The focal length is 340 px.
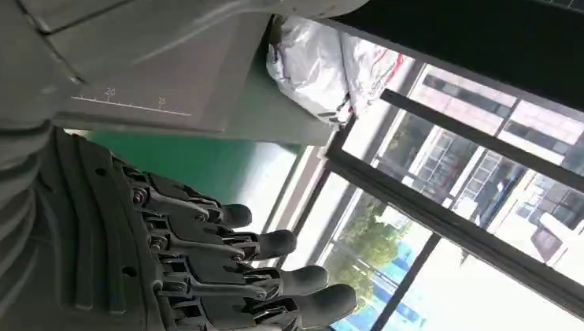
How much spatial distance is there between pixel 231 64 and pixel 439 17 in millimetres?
193

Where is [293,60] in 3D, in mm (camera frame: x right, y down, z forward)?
(2, -122, 396)

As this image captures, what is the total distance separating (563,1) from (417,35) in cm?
8.4

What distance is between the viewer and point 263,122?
48.3 cm

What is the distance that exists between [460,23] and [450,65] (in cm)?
2.8

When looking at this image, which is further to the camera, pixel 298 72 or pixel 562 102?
pixel 298 72

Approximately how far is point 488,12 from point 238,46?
0.702 feet

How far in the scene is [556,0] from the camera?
21.5cm

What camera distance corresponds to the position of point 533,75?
22.4cm

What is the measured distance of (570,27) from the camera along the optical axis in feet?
0.697

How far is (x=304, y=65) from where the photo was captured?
40.6cm

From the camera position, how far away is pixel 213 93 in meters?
0.343

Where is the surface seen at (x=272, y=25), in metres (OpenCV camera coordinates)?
(-0.022, -0.156, 0.380)

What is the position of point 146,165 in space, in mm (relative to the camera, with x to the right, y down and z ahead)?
(-160, 0, 366)

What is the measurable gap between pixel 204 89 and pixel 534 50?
0.864 feet

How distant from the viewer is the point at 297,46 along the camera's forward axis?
391mm

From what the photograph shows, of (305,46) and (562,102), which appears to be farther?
(305,46)

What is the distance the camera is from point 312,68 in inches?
16.42

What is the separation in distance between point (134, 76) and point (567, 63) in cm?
29.5

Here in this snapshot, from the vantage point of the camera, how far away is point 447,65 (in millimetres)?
257

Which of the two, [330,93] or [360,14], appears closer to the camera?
[360,14]
